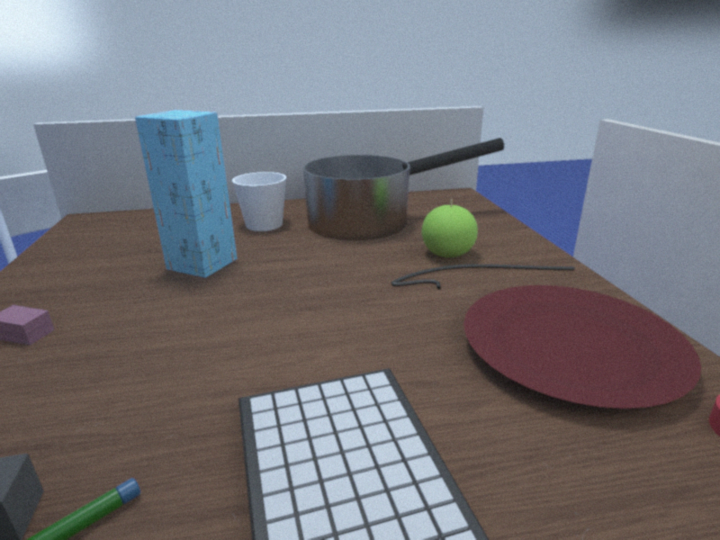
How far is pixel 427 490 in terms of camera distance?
0.29 metres

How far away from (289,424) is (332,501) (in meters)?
0.08

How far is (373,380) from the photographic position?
0.39m

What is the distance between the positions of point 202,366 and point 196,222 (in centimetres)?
20.9

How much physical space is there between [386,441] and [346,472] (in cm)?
4.0

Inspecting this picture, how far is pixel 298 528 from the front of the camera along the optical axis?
0.28 metres

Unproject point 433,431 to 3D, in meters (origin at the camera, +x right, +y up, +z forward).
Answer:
(0.056, -0.124, 0.363)

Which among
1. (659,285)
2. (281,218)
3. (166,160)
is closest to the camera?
(166,160)

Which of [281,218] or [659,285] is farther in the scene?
[659,285]

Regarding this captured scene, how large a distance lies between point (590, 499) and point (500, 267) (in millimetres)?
351

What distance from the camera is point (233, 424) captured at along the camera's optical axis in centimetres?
37.3

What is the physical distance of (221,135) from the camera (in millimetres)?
848

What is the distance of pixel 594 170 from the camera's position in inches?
40.14

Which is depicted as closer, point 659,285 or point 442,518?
point 442,518

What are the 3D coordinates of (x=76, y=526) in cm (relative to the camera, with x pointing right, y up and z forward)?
(-17.1, -15.4, 28.6)

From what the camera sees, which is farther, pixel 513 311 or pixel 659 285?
pixel 659 285

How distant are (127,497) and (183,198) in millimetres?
359

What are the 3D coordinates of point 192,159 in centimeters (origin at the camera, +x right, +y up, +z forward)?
(-19.7, 12.9, 55.5)

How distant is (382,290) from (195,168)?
0.27 metres

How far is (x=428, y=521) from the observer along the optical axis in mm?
276

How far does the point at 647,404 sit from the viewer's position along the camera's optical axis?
1.188ft

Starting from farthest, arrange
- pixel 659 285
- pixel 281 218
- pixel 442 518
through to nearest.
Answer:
pixel 659 285, pixel 281 218, pixel 442 518

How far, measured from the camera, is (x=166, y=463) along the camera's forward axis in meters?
0.34
